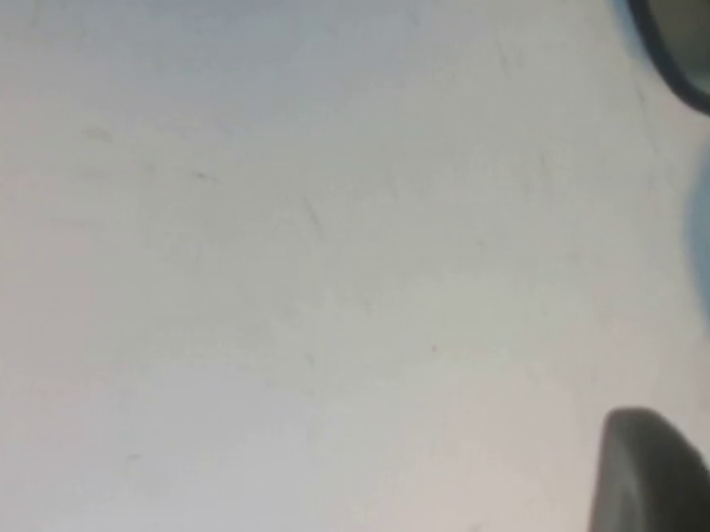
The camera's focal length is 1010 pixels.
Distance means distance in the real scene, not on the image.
Going straight from the spot at pixel [692, 25] to the spot at pixel [411, 511] covers 5.4 inches.
The spot at pixel [268, 517] and the spot at pixel [694, 405] sit about 4.4 inches from each other.
The distance between the lens and the spot at pixel [692, 25] is 9.9 inches.
Looking through the camera, the spot at pixel [411, 511] is about 10.1 inches away.
The spot at pixel [69, 333] has a depth from the camera of 8.8 inches.
Along the camera's viewing axis, the spot at pixel [268, 517] is 9.7 inches out.
Judging by eye, the spot at pixel [238, 367] is 9.7 inches from the camera.
The distance from the camera to the spot at pixel [399, 139] is 9.8 inches.
